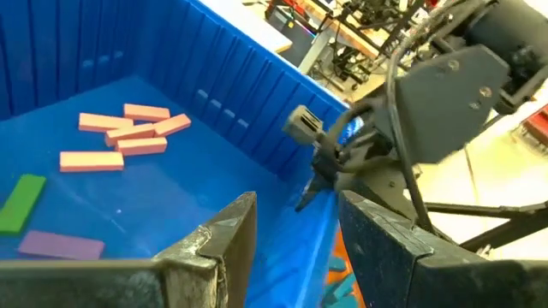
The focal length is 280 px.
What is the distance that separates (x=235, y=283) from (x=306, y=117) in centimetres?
21.7

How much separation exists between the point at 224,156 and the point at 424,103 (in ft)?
1.063

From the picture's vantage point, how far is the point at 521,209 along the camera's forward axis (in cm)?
62.2

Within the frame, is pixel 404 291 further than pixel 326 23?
No

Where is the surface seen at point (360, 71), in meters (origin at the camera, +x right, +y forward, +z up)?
(1.000, 3.294, 1.012)

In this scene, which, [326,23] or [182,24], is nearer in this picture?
[182,24]

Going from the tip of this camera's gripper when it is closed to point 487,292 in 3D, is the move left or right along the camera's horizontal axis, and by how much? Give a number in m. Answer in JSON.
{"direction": "right", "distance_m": 0.022}

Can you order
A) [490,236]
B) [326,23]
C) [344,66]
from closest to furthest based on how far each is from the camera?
[490,236] → [326,23] → [344,66]

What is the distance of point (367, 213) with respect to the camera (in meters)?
0.083

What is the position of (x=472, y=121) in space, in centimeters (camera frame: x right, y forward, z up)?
(12.2, 17.1, 2.2)

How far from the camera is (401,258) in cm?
6.4

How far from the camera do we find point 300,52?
7.898ft

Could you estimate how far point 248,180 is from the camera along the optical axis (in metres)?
0.443

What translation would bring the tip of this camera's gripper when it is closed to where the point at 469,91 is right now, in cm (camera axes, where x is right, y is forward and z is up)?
(10.9, 5.9, 5.9)

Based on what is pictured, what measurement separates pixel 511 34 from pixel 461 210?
0.589m

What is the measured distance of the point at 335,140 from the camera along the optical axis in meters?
0.267

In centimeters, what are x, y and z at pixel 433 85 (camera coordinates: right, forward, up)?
(10.3, 17.9, 4.6)

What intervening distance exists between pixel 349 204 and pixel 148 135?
36.0 cm

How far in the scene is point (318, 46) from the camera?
2253 mm

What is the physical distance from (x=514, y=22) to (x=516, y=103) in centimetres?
6.1

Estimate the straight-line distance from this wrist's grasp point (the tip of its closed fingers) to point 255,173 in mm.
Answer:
354

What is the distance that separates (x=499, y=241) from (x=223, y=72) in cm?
74.7

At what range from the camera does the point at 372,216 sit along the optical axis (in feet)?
0.263

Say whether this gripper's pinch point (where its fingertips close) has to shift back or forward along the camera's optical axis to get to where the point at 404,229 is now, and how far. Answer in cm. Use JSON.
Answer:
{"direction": "back", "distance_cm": 3.7}

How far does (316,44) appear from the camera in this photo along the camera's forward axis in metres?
2.246

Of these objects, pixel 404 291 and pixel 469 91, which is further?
pixel 469 91

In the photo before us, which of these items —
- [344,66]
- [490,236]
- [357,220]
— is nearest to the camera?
[357,220]
